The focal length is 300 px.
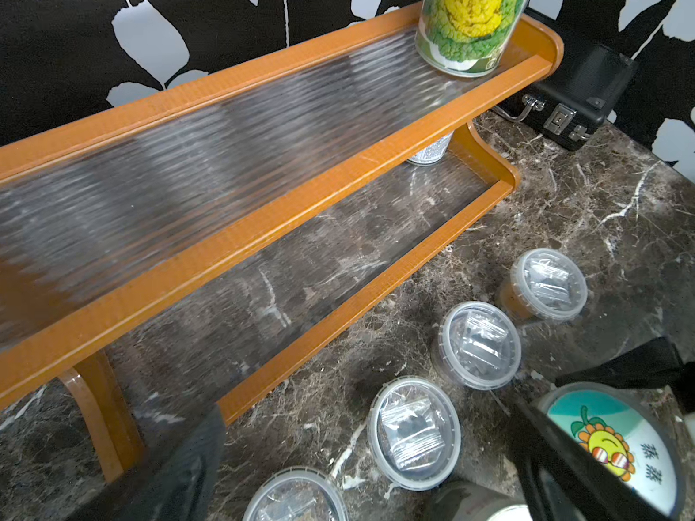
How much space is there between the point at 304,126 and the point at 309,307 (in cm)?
17.2

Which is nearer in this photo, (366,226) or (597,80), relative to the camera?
(366,226)

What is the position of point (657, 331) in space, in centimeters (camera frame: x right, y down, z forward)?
(36.3, 7.8, 32.5)

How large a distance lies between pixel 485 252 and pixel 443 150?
136 millimetres

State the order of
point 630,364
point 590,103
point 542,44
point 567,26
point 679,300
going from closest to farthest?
point 630,364, point 542,44, point 679,300, point 590,103, point 567,26

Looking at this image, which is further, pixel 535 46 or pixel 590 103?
pixel 590 103

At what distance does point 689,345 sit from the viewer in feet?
1.04

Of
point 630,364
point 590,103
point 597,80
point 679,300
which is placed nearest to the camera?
point 630,364

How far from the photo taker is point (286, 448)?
0.27 meters

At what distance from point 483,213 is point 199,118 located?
314mm

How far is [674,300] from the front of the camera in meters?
0.34

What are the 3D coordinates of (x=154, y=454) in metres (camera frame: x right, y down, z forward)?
(-0.047, 0.045, 0.078)

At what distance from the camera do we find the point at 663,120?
0.48 metres

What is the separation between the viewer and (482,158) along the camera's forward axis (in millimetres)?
394

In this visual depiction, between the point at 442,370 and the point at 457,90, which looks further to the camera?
the point at 442,370

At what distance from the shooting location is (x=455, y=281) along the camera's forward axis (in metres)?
0.34

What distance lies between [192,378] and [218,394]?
0.096 ft

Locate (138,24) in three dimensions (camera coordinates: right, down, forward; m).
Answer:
(-0.262, -0.280, 0.386)

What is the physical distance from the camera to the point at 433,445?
21.8 centimetres

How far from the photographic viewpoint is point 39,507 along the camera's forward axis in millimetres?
246

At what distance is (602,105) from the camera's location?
40.5 centimetres

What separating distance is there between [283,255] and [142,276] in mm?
188

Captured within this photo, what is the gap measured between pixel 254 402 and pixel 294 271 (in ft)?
0.42
